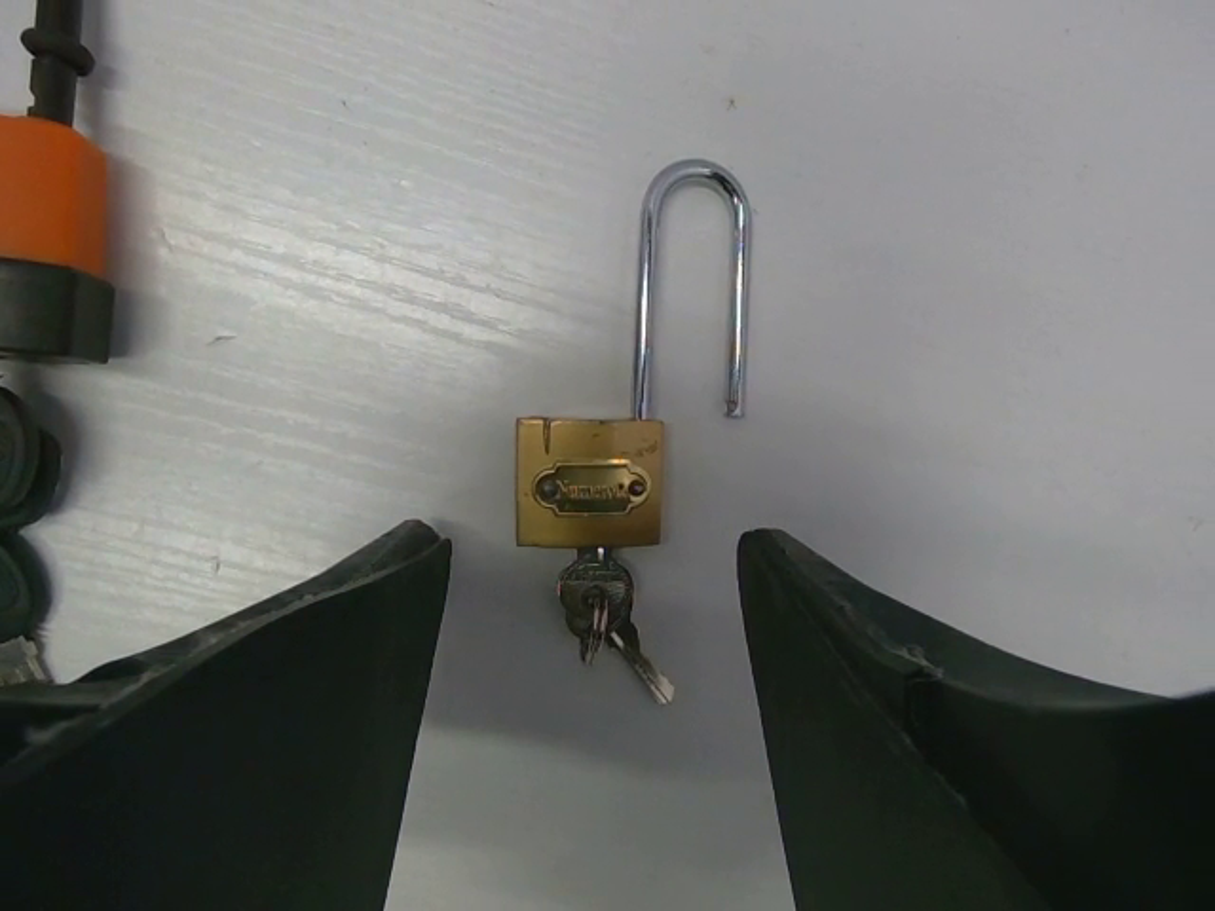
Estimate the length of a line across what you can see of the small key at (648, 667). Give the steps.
Real size: about 2.0 cm
Endpoints: (619, 628), (673, 699)
Apparent size = sqrt((673 - 619)^2 + (699 - 628)^2) = 89 px
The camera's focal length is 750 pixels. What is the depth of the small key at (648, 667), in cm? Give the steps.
Distance from the camera = focal length * real size / apparent size = 750 * 2.0 / 89 = 16.9 cm
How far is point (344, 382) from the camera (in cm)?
15.3
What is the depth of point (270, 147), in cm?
14.8
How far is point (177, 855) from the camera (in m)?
0.061
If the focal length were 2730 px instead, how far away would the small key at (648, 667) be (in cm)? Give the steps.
Distance from the camera = focal length * real size / apparent size = 2730 * 2.0 / 89 = 61.3 cm
